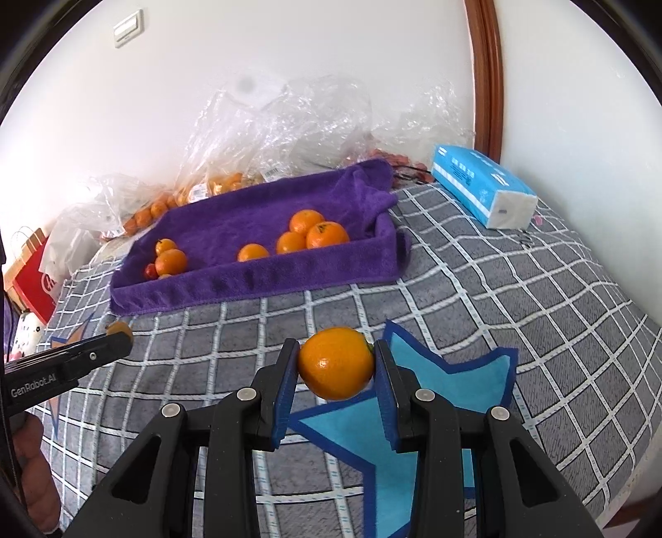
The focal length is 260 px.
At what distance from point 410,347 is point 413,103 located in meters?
0.523

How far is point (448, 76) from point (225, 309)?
62.7 centimetres

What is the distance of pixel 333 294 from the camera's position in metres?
0.222

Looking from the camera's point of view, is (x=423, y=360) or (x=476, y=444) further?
(x=423, y=360)

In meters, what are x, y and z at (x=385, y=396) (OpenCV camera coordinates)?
(0.017, 0.040, 0.081)

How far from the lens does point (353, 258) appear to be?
218mm

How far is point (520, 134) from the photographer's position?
371 mm

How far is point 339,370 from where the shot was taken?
97 millimetres

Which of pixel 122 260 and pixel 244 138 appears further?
pixel 244 138

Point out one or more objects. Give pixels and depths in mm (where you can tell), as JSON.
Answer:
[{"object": "red paper bag", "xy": [35, 269]}, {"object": "orange", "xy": [335, 363], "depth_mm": 98}, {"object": "blue tissue pack", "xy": [482, 190], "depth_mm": 252}]

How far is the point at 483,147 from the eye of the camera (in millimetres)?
475

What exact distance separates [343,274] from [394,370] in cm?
14.1

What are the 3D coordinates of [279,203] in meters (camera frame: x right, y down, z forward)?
(-0.085, -0.119, 0.369)

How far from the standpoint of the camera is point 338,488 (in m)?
0.108

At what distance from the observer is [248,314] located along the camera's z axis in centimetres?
22.0

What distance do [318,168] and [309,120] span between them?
88mm

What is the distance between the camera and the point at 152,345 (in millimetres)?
199

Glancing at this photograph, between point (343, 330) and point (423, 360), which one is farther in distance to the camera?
point (423, 360)
